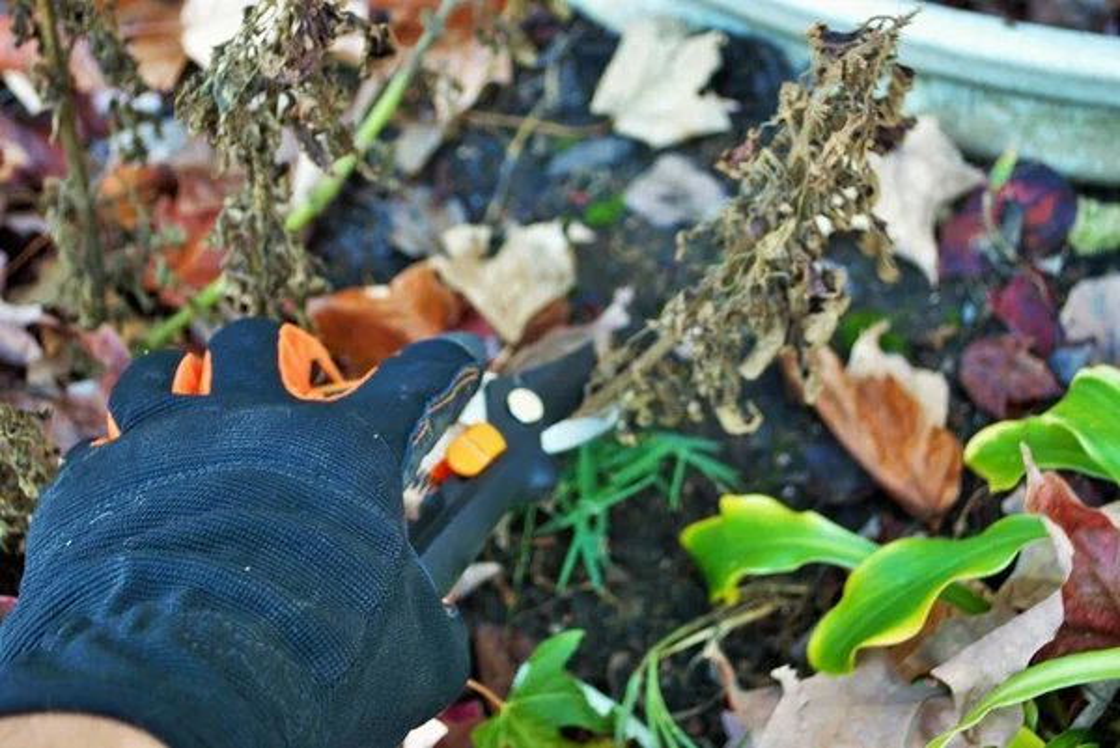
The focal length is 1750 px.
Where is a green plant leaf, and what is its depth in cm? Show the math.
Position in the image: (910, 588)
Edge pixels: (809, 650), (1036, 517)
Size in pixels = √((1036 − 809)² + (650 − 517)²) = 263 px
True size ≈ 8.6 cm
Depth = focal length × true size / size in pixels = 1750 × 8.6 / 263 = 57.2 cm
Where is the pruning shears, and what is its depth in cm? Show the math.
Position in the image: (503, 459)
Edge pixels: (424, 566), (590, 344)
Size in pixels = √((590 − 424)² + (566 − 344)²) = 277 px
True size ≈ 9.5 cm
Depth = focal length × true size / size in pixels = 1750 × 9.5 / 277 = 60.0 cm
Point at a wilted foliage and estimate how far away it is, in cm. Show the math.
Position in the image: (773, 241)
Edge pixels: (665, 424), (904, 17)
Size in pixels = √((904 − 665)² + (424 − 17)²) = 472 px
True size ≈ 14.7 cm
Depth = focal length × true size / size in pixels = 1750 × 14.7 / 472 = 54.5 cm
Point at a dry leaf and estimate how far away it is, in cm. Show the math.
Position in the image: (893, 424)
Edge pixels: (829, 349), (947, 508)
Size in pixels = √((947 − 829)² + (508 − 349)²) = 198 px
True size ≈ 7.3 cm
Depth = focal length × true size / size in pixels = 1750 × 7.3 / 198 = 64.5 cm
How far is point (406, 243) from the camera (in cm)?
71.6
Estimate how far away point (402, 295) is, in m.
0.67
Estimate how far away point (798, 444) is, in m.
0.67
